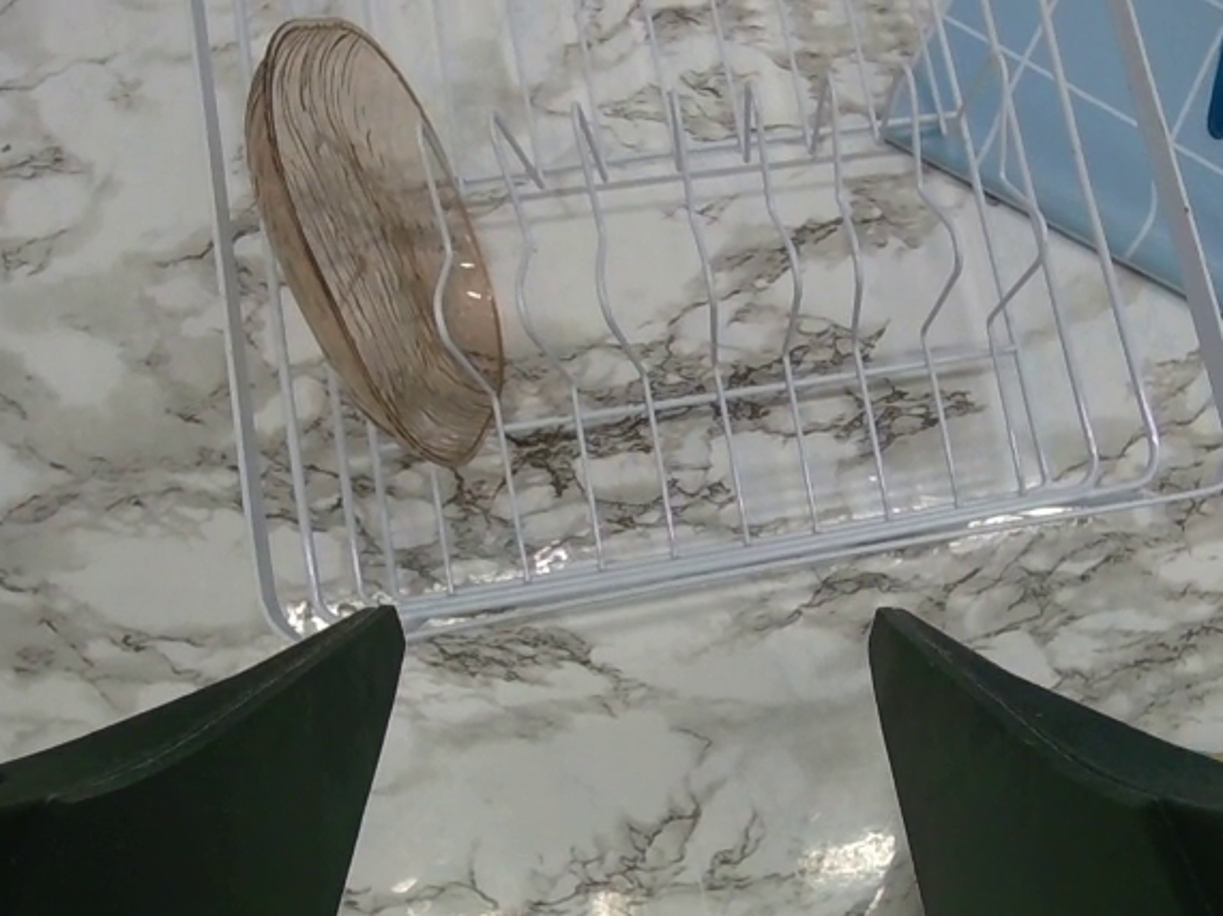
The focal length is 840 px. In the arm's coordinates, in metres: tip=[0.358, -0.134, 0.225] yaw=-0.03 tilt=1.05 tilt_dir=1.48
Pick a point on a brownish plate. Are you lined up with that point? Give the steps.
Brownish plate: at (335, 119)
Spot straight below the gripper: (600, 656)
Gap right in the picture ≈ -0.094 m
Gap up in the picture ≈ 0.177 m
Picture right, in the arm's axes = (cos(yaw), sin(yaw)) = (cos(-0.03), sin(-0.03)) = (1.000, -0.030)
Picture up, in the arm's axes = (-sin(yaw), cos(yaw)) = (0.030, 1.000)
Move = gap right × picture right + gap up × picture up = -0.094 × (1.000, -0.030) + 0.177 × (0.030, 1.000) = (-0.089, 0.180) m
New position = tip + move = (0.358, -0.134) + (-0.089, 0.180) = (0.269, 0.046) m
Distance to move = √((-0.089)² + 0.180²) = 0.201 m
Lined up (within 0.02 m)? 0.201 ≥ 0.02, so no
